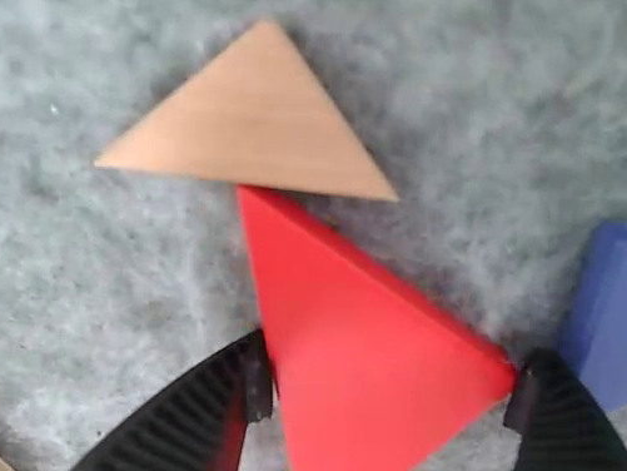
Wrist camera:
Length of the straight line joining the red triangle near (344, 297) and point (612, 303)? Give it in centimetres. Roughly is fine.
Approx. 5 centimetres.
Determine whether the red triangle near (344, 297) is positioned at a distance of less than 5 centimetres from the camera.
No.
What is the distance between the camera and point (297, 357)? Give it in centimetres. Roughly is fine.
Approx. 11 centimetres.
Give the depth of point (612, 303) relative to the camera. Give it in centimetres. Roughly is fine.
Approx. 10 centimetres.
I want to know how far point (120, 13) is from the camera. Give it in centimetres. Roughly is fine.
Approx. 9 centimetres.
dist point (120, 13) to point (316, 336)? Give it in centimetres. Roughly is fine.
Approx. 6 centimetres.
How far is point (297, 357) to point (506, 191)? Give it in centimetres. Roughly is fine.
Approx. 5 centimetres.
